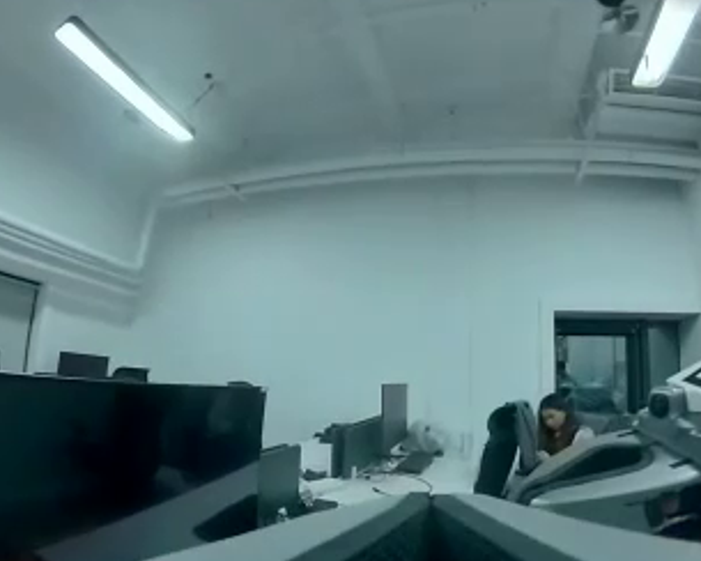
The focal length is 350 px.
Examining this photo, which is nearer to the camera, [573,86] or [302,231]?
[573,86]

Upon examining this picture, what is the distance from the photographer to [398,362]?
2.580 m

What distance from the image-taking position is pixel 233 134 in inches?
134.85

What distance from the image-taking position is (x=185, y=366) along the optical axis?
11.071 ft

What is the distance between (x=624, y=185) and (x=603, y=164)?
449mm

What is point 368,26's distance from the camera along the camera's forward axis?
216.6cm

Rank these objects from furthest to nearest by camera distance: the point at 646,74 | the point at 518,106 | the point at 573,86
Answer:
the point at 518,106 > the point at 573,86 > the point at 646,74

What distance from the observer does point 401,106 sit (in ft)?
9.550

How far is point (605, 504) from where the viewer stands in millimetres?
128

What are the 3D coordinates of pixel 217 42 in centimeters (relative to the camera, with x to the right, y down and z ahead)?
(-106.0, -179.3, 243.6)

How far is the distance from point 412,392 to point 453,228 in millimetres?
1349

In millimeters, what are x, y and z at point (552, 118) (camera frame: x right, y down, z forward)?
(1670, -1471, 2586)

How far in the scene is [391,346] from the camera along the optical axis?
8.661ft

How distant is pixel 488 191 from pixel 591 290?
3.834ft

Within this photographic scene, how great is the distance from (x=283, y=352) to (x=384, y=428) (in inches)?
57.95

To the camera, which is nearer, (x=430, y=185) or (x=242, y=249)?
(x=430, y=185)

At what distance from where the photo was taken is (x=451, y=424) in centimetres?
228.1

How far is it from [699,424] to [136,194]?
4408 millimetres

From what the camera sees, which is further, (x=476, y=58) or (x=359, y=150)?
(x=359, y=150)

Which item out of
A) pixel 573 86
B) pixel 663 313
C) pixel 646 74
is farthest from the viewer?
pixel 573 86

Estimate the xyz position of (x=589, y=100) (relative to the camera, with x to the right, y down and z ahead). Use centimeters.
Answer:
(177.2, -149.3, 219.4)

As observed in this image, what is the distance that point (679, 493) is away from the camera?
0.111 meters

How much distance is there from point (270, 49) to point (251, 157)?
1.378 metres
